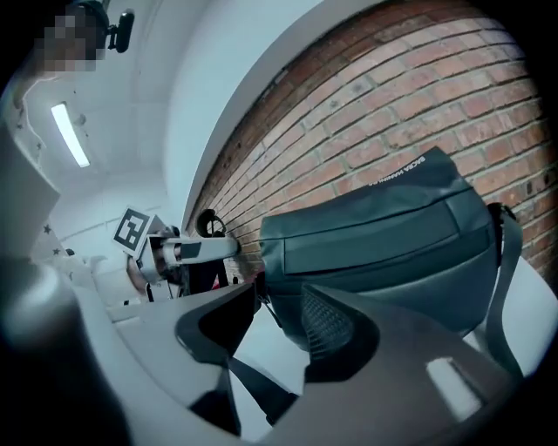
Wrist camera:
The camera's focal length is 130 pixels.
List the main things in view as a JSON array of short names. ["dark bag with strap", "brick wall", "gripper fingers", "white surface", "black-and-white square marker", "ceiling light"]
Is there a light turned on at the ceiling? Yes, a long white one
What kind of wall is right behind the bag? A brick wall
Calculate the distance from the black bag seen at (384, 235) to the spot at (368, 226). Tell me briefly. Best guess: 19 millimeters.
